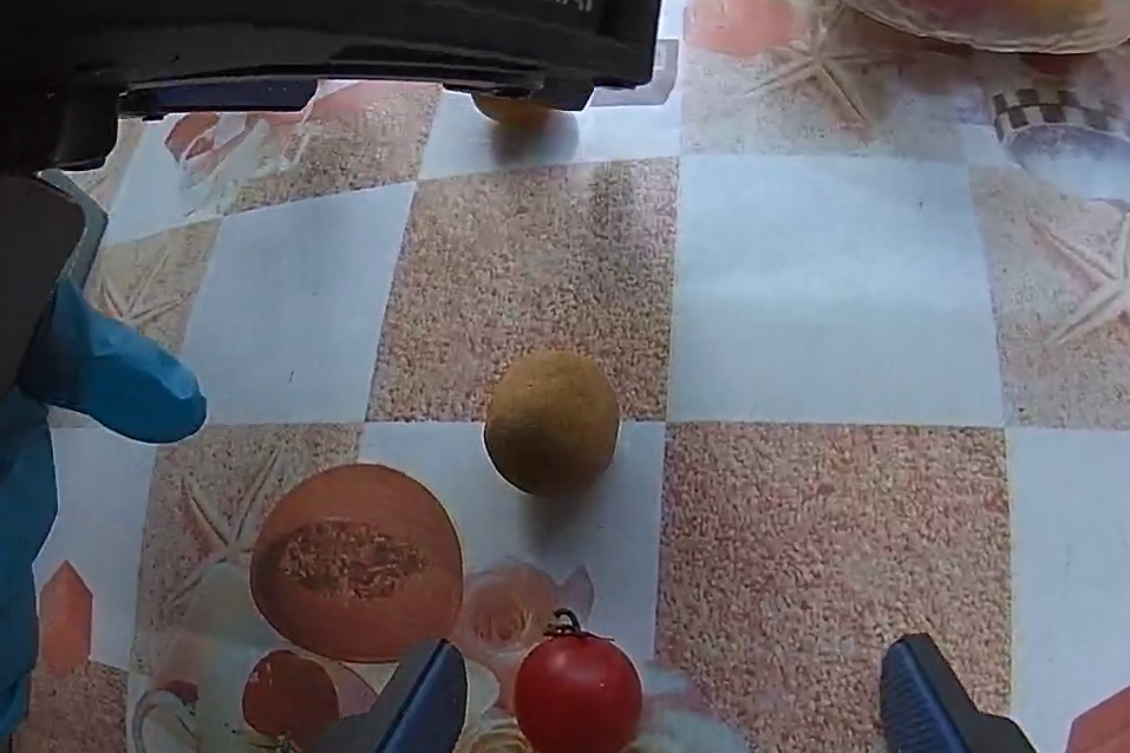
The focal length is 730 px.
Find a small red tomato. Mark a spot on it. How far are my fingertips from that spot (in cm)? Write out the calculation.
Where the fingertips would meet: pixel (675, 663), depth ≈ 12.9 cm
Small red tomato: pixel (580, 692), depth ≈ 11.0 cm
Forward = object depth - fingertip depth = 11.0 - 12.9 = -1.9 cm
Right of the fingertips ≈ -1.5 cm
Down from the fingertips ≈ 0.0 cm
Total distance = √(forward² + right² + down²) = √((-1.9)² + (-1.5)² + 0.0²) = 2.4 cm
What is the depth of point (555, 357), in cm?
12.5
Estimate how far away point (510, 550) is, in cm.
13.6
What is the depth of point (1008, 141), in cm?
14.7
